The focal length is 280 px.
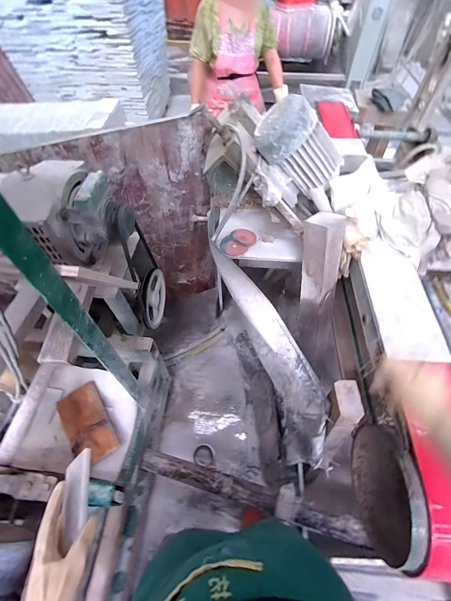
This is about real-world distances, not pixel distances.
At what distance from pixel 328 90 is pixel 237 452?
194.5 cm

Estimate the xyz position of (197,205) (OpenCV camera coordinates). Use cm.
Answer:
(-11.6, -38.8, 113.1)

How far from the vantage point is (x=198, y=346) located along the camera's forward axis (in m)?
1.44

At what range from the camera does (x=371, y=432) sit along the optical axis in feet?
2.44

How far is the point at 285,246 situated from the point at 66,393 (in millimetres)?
855

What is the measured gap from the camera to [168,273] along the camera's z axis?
140.8 cm

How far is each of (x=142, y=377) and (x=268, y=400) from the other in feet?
1.68

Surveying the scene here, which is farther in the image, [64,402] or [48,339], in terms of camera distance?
[64,402]

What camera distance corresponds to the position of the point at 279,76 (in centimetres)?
136.8

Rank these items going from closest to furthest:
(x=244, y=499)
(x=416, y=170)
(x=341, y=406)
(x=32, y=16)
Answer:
1. (x=341, y=406)
2. (x=244, y=499)
3. (x=416, y=170)
4. (x=32, y=16)

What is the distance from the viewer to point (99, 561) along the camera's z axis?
72.3cm

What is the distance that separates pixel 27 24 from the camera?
1.69 meters

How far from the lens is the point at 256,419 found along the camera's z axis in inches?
48.41

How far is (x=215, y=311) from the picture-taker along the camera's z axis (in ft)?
5.30

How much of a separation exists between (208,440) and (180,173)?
3.556 ft

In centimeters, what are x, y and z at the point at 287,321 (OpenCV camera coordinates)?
(30.1, 10.2, 135.4)

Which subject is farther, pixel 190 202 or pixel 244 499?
pixel 190 202

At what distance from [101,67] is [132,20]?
0.36 meters

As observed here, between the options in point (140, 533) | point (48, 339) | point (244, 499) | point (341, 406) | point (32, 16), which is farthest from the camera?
point (32, 16)

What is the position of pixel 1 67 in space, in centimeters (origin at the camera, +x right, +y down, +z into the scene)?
(-125.9, -130.9, 156.4)

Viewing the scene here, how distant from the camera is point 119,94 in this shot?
2150 mm

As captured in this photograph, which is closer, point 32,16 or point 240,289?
point 240,289

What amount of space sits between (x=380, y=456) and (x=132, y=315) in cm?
80.2
